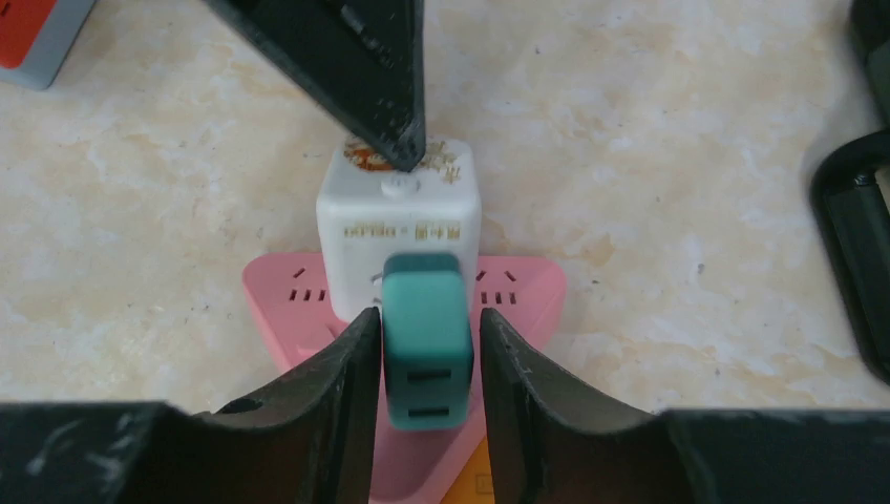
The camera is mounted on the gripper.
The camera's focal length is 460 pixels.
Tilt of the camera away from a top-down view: 11°
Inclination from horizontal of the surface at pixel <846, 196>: 53°
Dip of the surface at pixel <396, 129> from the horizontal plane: 50°
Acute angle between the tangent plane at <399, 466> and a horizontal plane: 11°
